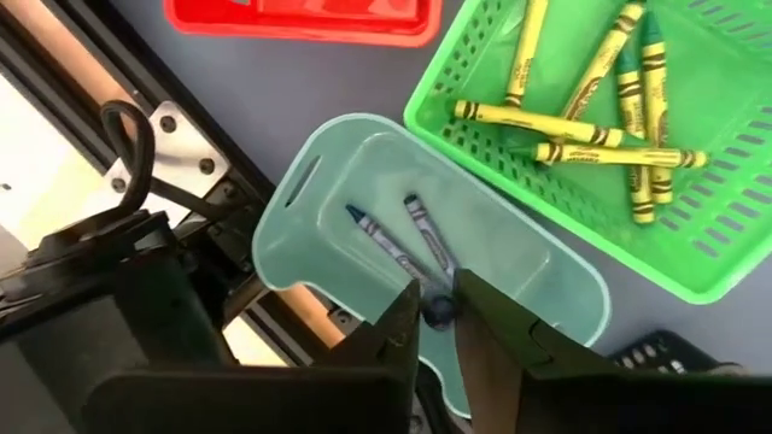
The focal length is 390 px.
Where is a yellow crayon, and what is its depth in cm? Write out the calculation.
Location: (580, 132)
Edges: (455, 106), (648, 145)
Size in the image = √((648 - 455)² + (145 - 106)²) = 197 px
Physical size ≈ 9.7 cm
Depth = focal length · physical size / size in the image = 390 · 9.7 / 197 = 19.2 cm
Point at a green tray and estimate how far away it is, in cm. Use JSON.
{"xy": [695, 251], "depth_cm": 17.5}
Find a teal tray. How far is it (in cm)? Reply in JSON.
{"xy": [363, 163], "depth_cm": 22.6}
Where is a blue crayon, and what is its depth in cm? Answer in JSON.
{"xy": [419, 215], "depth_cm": 22.6}
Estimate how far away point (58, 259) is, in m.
0.11
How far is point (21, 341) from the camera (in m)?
0.09
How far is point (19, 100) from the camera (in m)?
0.24
